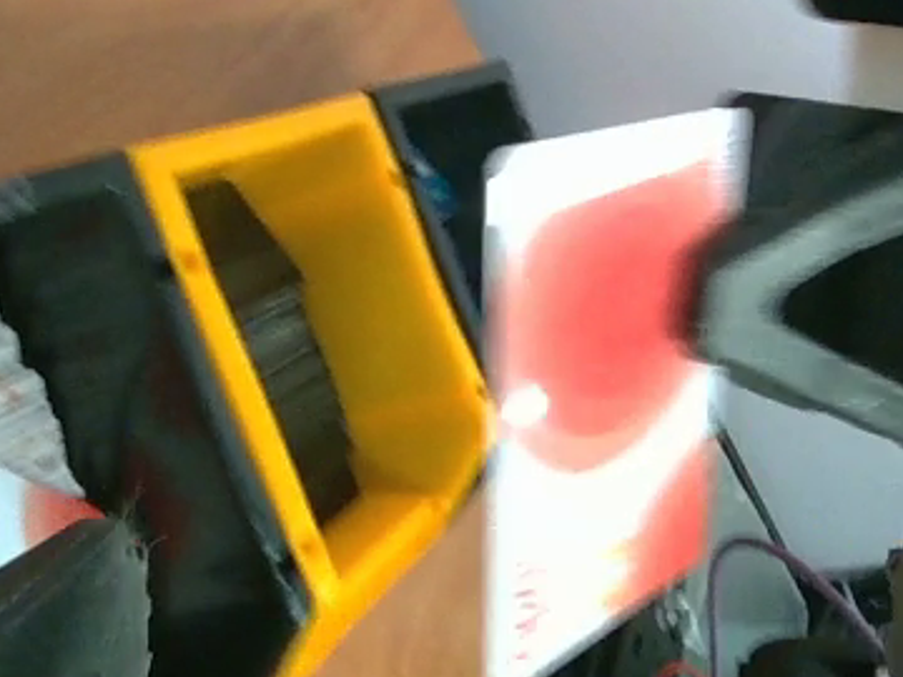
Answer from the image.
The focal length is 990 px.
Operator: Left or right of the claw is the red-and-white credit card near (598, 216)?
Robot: right
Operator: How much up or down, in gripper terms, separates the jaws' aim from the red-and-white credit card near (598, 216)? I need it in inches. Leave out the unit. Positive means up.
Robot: +0.5
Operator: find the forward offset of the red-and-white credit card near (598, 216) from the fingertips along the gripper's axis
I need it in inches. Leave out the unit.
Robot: 2.2
